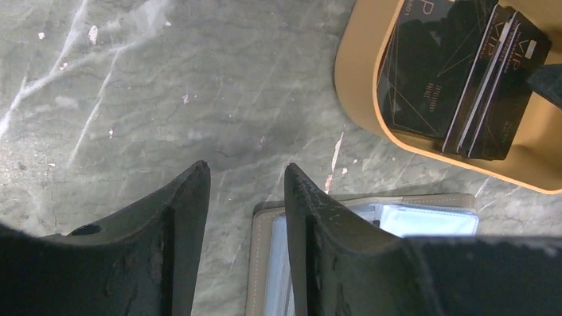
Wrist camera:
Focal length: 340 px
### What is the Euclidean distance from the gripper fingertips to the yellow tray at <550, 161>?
about 0.214 m

